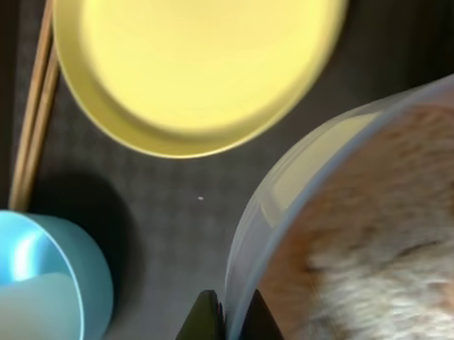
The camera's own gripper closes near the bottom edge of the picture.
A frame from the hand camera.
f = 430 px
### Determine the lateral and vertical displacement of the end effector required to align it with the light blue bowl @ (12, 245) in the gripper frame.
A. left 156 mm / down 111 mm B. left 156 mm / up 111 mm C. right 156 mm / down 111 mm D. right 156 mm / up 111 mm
A.

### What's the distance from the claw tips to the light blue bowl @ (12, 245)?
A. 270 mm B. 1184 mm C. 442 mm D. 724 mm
A.

